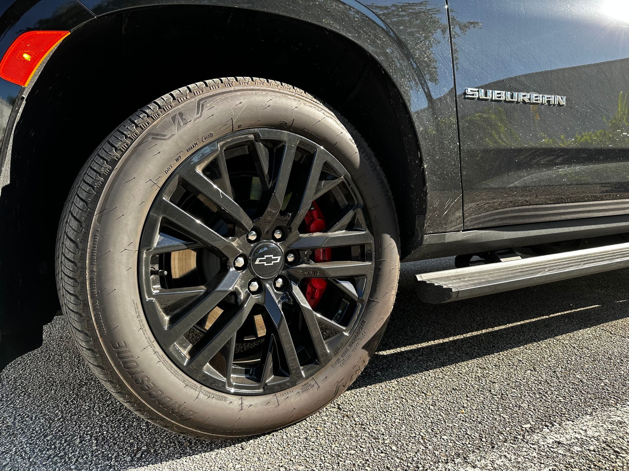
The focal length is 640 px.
Farther one, the suburban badge or the tire? the suburban badge
Which is closer to the camera if you compare the red brake caliper and the wheel spoke @ 279,188? the wheel spoke
Point 148,26 is less than 3 m from camera, true? True or false? true
Depth of point 601,134 from the viewer? 1.83 m
